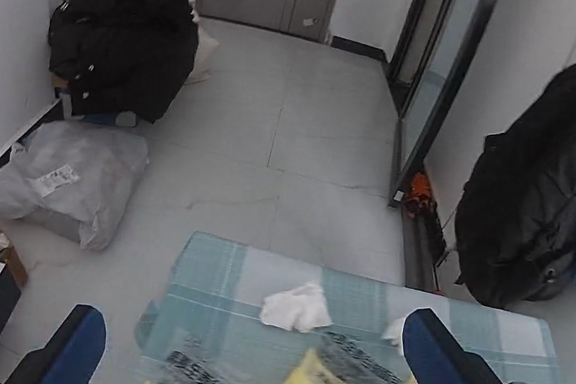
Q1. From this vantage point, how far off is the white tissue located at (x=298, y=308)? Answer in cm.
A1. about 30.2 centimeters

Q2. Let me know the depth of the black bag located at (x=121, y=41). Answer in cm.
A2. about 85.3 centimeters

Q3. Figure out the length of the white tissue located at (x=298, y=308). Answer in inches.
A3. about 2.2 inches

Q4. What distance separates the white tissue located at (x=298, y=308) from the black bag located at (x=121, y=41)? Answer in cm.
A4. about 82.4 centimeters

